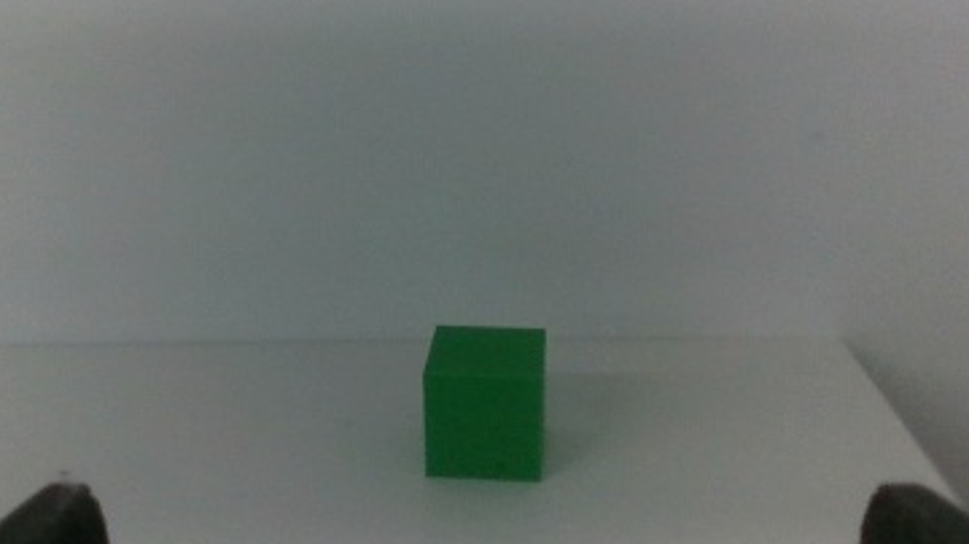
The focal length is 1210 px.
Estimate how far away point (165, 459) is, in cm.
55.6
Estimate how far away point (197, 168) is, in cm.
63.5
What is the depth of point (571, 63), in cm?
62.1
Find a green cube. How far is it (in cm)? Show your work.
Location: (488, 359)
Endpoints: (481, 476), (485, 328)
Size in the image = sqrt((485 - 481)^2 + (476 - 328)^2) = 148 px
Actual size ≈ 6.8 cm
Depth = focal length * actual size / size in the image = 1210 * 6.8 / 148 = 55.6 cm
